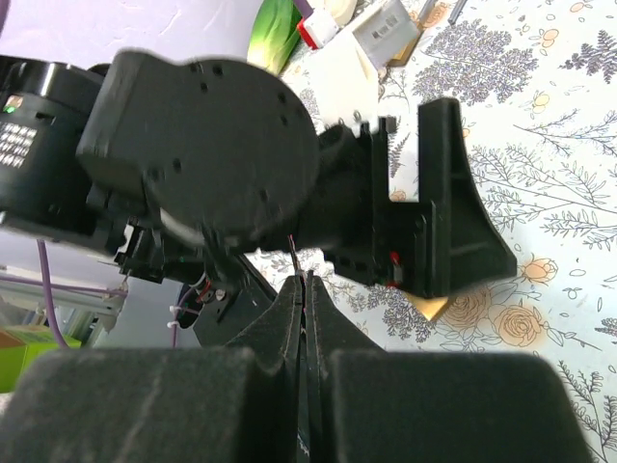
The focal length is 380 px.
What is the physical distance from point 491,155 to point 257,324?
10.76 inches

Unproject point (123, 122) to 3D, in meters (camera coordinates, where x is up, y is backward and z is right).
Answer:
(0.031, -0.102, -0.050)

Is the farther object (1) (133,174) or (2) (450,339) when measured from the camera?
(2) (450,339)

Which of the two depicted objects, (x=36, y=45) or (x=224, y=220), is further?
(x=36, y=45)

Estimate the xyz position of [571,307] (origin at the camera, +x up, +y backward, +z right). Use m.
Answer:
(-0.044, -0.229, 0.160)

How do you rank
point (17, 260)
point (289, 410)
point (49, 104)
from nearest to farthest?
1. point (289, 410)
2. point (49, 104)
3. point (17, 260)

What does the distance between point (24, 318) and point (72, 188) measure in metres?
1.235

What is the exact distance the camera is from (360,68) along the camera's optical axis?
19.8cm

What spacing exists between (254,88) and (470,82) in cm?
29.1

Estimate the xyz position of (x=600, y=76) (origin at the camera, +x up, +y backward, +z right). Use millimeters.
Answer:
(111, -261, 203)

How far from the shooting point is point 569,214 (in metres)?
0.247

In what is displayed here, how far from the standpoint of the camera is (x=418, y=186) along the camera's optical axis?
19.3cm

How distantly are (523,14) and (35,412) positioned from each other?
412mm

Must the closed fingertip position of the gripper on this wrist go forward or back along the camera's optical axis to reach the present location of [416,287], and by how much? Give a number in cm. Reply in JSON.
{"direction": "forward", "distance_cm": 4.3}

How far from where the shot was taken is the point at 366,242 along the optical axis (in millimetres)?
206

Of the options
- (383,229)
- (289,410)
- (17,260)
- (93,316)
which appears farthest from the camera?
(93,316)

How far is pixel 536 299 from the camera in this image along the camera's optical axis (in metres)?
0.244

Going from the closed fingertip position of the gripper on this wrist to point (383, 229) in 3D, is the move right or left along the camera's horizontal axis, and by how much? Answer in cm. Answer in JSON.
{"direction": "right", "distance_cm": 4.1}

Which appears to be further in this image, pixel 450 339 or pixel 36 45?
pixel 36 45

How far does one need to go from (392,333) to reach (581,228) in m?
0.154

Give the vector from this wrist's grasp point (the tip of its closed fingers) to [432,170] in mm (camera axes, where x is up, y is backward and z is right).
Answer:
(51, -34, 61)

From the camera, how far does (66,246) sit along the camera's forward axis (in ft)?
0.549

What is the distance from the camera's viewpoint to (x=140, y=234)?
45.9cm

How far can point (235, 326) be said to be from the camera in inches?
18.77

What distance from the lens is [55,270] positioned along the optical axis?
0.756m

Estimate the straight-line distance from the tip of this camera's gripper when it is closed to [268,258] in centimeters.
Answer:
32.6

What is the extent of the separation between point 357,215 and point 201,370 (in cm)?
17.4
